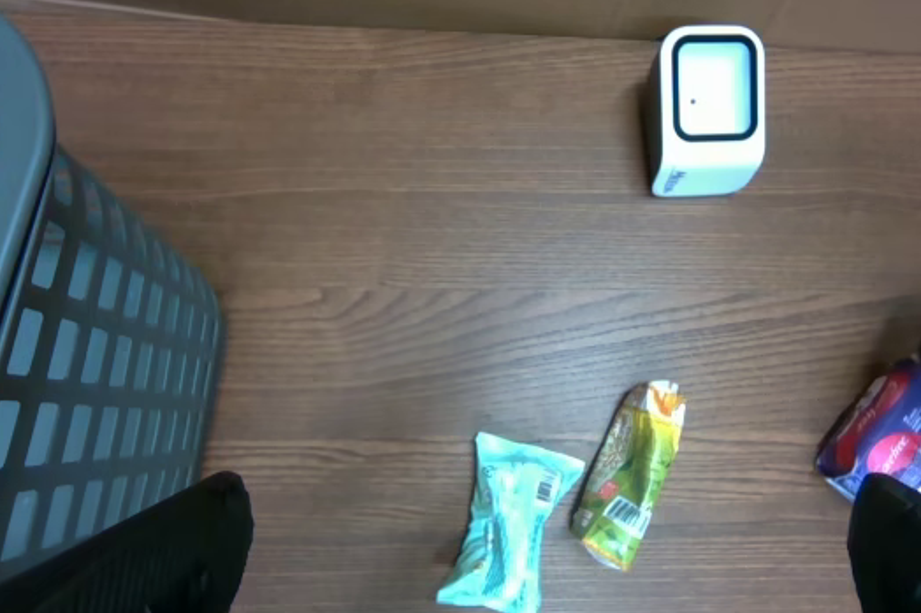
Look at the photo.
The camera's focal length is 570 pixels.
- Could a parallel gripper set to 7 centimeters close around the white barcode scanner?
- no
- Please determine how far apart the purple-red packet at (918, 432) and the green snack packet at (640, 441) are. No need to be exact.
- 21 centimeters
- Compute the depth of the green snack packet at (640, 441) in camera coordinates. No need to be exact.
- 43 centimeters
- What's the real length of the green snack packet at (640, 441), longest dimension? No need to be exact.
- 14 centimeters
